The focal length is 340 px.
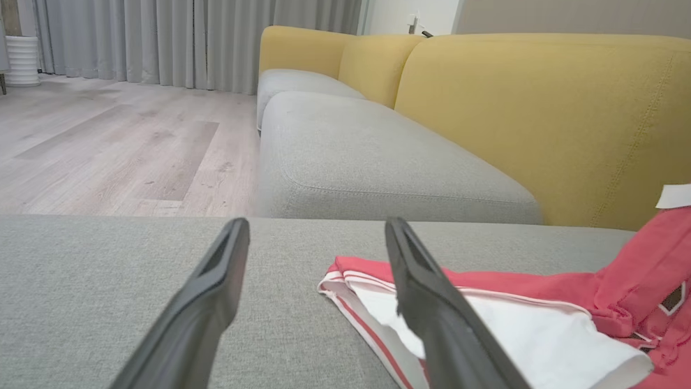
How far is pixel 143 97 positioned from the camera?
2.57 meters

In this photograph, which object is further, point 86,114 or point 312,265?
point 86,114

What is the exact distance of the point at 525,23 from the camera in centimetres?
130.2

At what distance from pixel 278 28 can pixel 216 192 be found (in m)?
1.99

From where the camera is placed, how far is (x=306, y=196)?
58.3cm

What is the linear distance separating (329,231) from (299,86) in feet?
4.88

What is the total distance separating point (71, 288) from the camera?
22.1 cm

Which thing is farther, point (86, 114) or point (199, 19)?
point (199, 19)

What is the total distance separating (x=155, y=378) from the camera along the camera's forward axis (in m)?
0.05

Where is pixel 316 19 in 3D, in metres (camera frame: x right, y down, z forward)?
(-0.282, -1.690, 3.284)

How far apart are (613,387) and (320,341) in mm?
158

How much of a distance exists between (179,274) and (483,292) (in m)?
0.23

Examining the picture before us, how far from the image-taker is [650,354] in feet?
0.82

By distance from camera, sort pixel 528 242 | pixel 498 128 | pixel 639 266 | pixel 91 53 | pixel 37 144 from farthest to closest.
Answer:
pixel 91 53
pixel 37 144
pixel 498 128
pixel 528 242
pixel 639 266

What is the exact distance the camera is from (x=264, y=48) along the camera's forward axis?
2.74 meters

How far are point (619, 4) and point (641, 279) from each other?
1034mm

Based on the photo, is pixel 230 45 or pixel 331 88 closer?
pixel 331 88

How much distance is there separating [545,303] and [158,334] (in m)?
0.26

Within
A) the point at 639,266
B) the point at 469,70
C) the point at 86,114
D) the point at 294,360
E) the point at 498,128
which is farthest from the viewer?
the point at 86,114

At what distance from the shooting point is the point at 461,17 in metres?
1.72

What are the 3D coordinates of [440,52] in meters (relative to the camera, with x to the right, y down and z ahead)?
(0.348, -0.523, 1.295)

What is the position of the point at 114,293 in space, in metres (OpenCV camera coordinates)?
(-0.163, 0.070, 0.223)

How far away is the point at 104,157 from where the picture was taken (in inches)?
53.40
